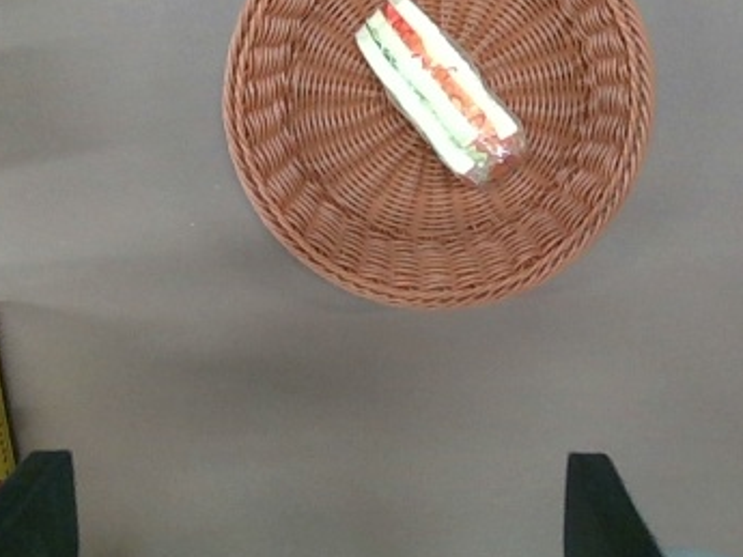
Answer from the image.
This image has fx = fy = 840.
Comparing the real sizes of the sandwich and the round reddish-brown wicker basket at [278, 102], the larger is the round reddish-brown wicker basket.
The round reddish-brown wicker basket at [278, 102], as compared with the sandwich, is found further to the left in the image.
